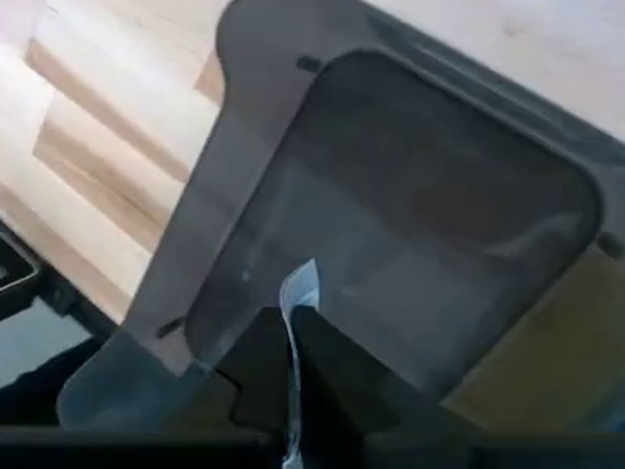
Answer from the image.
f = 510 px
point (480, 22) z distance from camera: 0.19 meters.
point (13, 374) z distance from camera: 1.67 meters.
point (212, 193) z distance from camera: 0.24 meters.
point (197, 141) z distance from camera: 0.24 meters.
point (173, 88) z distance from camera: 0.24 meters.
